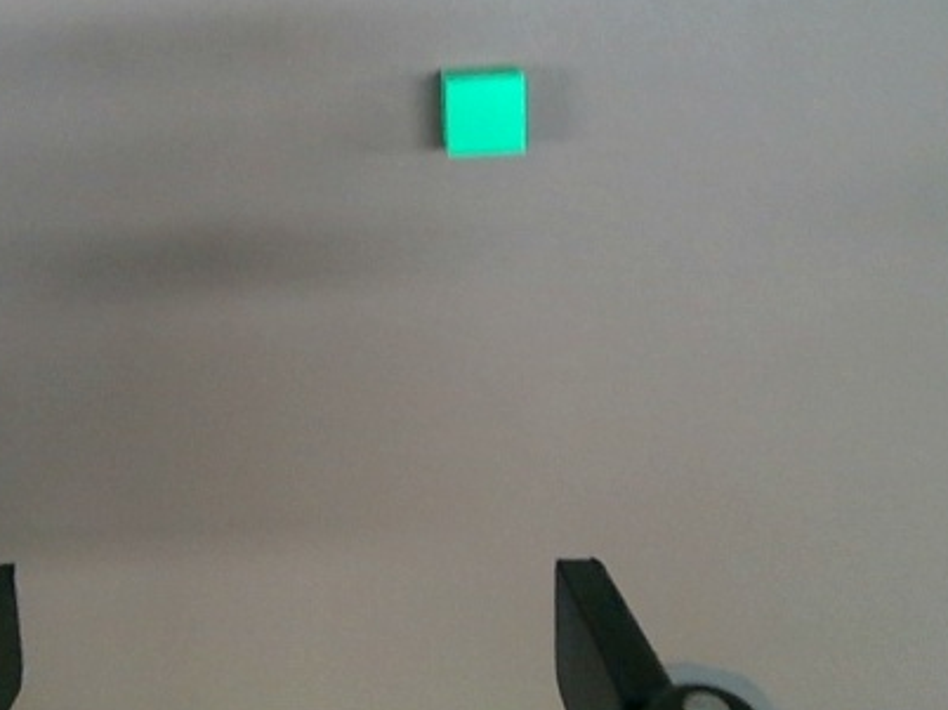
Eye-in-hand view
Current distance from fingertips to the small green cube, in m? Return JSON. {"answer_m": 0.279}
